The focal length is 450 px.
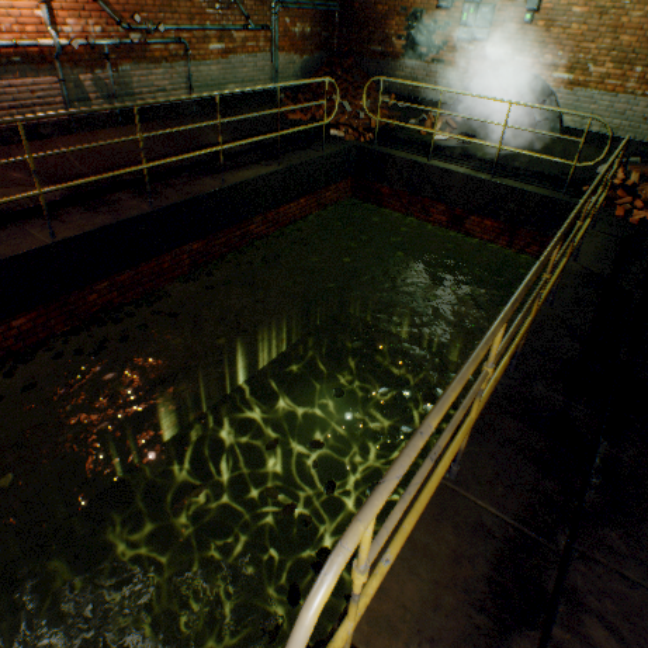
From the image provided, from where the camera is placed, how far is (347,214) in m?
10.1

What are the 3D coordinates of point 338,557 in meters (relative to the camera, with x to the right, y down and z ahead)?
(0.04, 0.61, 1.25)

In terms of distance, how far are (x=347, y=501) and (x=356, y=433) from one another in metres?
1.53

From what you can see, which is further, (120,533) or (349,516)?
(349,516)

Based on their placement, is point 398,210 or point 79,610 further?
point 398,210

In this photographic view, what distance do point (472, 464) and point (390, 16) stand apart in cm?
1018

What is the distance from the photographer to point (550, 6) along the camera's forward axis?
25.1ft

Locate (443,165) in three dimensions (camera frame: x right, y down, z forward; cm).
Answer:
(229, -305, 819)

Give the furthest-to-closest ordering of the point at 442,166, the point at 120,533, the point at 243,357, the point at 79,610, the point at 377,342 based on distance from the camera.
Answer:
the point at 377,342
the point at 243,357
the point at 442,166
the point at 120,533
the point at 79,610

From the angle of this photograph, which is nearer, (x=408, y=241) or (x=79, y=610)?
(x=79, y=610)

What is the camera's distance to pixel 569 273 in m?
5.14

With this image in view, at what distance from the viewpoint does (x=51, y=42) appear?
19.8 ft

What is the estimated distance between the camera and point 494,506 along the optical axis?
2812mm

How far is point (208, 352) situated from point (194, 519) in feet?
8.89

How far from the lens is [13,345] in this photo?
5.34m

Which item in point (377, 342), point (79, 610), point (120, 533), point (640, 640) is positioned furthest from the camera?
point (377, 342)

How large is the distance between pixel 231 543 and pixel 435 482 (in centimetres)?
644

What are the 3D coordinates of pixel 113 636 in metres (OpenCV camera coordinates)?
(-2.82, 4.16, 6.69)

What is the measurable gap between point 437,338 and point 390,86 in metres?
6.11

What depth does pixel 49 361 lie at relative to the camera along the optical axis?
5803 millimetres

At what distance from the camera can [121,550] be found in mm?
7300

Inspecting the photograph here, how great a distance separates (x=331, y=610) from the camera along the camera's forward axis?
22.3ft

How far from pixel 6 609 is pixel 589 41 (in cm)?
1270
